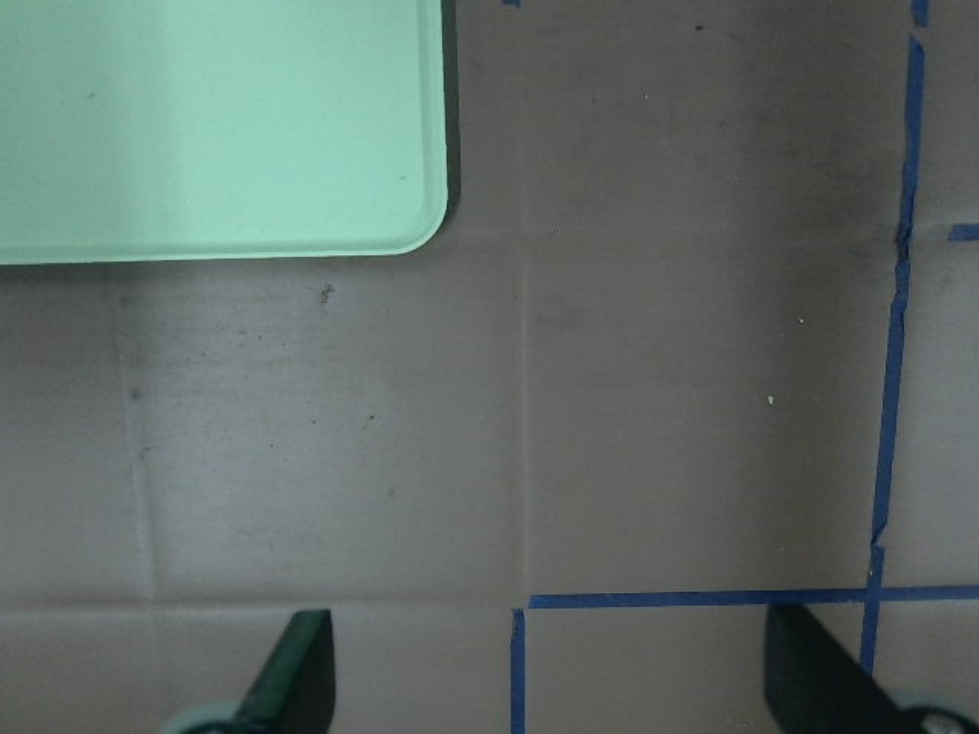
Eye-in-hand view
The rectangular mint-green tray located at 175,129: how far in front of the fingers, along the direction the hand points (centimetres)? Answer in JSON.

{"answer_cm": 27}

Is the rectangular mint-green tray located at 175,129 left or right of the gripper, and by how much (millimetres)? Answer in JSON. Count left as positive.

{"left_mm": 200}

